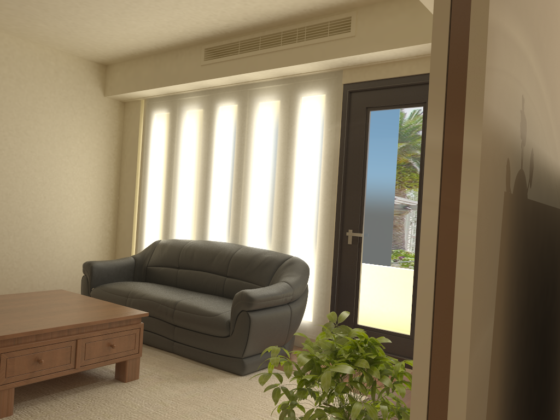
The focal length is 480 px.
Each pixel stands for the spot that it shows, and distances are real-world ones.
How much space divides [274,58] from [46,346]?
308 cm

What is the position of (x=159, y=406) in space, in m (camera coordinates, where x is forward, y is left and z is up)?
(3.02, 0.75, -1.23)

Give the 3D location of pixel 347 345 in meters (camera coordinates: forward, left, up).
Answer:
(1.38, -0.19, -0.39)

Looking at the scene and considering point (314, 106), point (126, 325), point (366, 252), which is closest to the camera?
point (126, 325)

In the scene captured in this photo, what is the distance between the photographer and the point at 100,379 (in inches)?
135

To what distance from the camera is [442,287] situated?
967 millimetres

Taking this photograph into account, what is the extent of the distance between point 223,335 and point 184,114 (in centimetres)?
291

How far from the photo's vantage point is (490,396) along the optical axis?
3.55 feet

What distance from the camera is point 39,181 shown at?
5568 millimetres

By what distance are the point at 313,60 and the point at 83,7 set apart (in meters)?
2.12

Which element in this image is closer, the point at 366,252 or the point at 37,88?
the point at 366,252

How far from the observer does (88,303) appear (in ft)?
12.1

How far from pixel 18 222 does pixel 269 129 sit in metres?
3.01

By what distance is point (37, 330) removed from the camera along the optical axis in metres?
2.85

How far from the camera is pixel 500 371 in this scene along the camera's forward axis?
3.76 feet

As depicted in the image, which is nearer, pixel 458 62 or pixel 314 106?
pixel 458 62

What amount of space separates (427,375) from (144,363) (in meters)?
3.28

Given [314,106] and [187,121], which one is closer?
[314,106]

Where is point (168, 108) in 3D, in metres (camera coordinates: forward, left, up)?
(5.86, 1.35, 1.23)

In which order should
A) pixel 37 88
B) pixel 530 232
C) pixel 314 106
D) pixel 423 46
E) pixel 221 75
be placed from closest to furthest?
pixel 530 232
pixel 423 46
pixel 314 106
pixel 221 75
pixel 37 88

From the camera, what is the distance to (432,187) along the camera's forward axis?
99 cm

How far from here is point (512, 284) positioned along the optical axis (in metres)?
1.21

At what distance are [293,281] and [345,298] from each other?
555 mm
